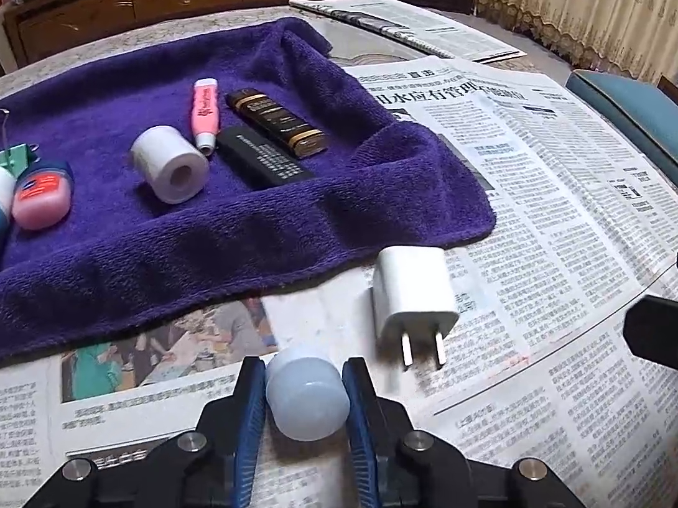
**In this image, which is closer: the white round cap seen at 306,397 or the white tape roll seen at 175,170? Tell me briefly.**
That's the white round cap.

**Q: distance between the white round cap seen at 306,397 and the white tape roll seen at 175,170 (cm)? Tell me briefly.**
About 11.7 centimetres apart.

**Could you tell me the width of the white round cap seen at 306,397 (cm)? Tell me briefly.**
2.1 centimetres or so.

